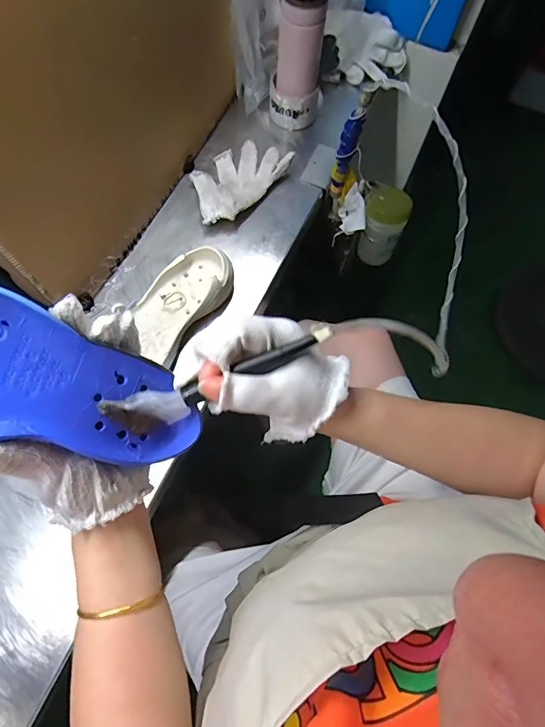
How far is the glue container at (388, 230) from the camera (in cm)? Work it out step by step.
Edges: (393, 187), (370, 265)
Real span ~ 15.0 cm
Apparent span = sqrt((393 - 370)**2 + (265 - 187)**2) = 81 px
Focal length ~ 440 px
Depth = focal length * real span / apparent span = 440 * 15.0 / 81 = 81.5 cm
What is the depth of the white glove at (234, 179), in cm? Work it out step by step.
Edges: (200, 212), (295, 152)
Real span ~ 17.6 cm
Apparent span = sqrt((295 - 200)**2 + (212 - 152)**2) = 112 px
Depth = focal length * real span / apparent span = 440 * 17.6 / 112 = 69.1 cm
